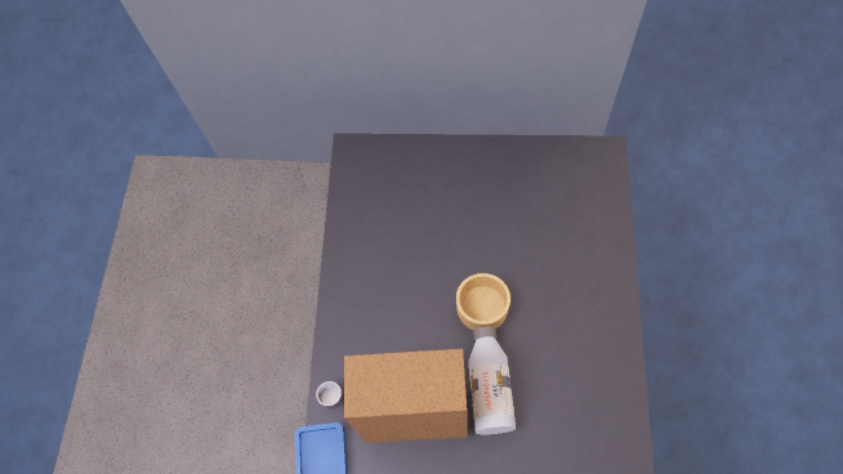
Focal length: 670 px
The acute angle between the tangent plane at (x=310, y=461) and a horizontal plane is 0 degrees.
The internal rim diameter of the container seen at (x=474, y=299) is 6 centimetres.
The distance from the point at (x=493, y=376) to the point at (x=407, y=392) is 16 centimetres.
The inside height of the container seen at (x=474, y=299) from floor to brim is 3 centimetres.
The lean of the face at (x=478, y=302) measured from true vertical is 90 degrees.
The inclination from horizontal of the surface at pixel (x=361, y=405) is 0 degrees.
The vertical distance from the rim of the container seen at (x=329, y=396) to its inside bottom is 2 centimetres.
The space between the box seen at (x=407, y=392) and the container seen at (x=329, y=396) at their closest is 3 centimetres.
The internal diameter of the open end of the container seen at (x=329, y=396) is 3 centimetres.
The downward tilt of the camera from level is 64 degrees.
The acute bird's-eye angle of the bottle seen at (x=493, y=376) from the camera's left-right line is 86 degrees.
